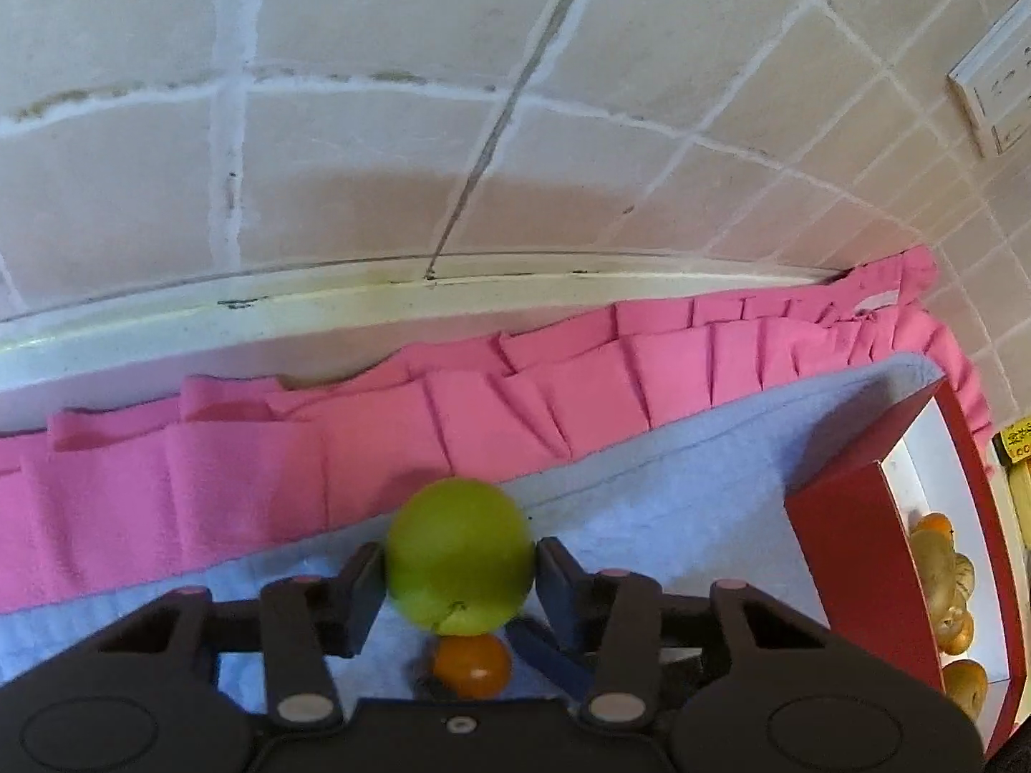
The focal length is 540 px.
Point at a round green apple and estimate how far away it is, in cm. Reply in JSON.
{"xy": [459, 555], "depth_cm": 13.4}
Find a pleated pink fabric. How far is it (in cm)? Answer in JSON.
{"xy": [387, 440], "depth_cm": 18.5}
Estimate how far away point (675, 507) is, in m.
0.220
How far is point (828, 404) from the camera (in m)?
0.301
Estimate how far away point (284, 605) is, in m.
0.090
